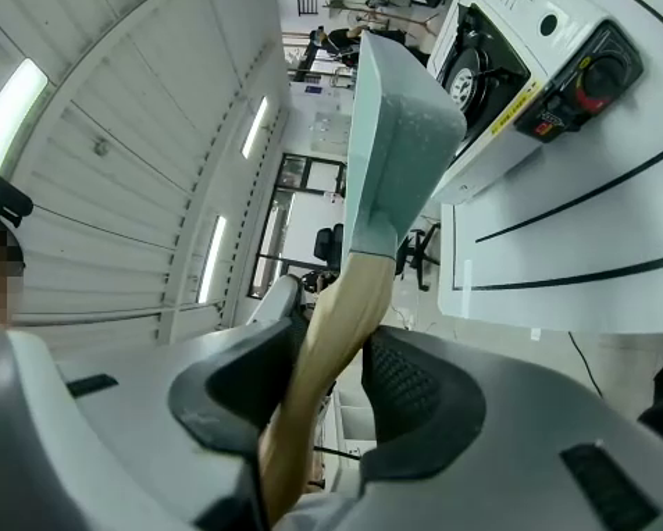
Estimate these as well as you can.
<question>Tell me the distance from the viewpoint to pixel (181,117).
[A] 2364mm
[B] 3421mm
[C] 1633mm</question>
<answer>[C]</answer>
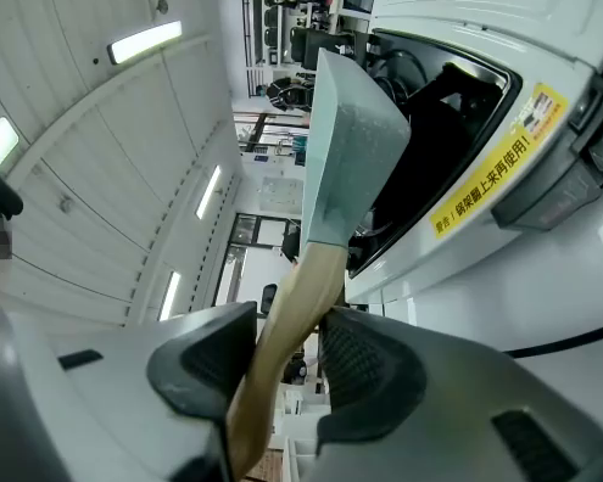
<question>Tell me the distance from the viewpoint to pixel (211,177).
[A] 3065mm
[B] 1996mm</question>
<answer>[A]</answer>
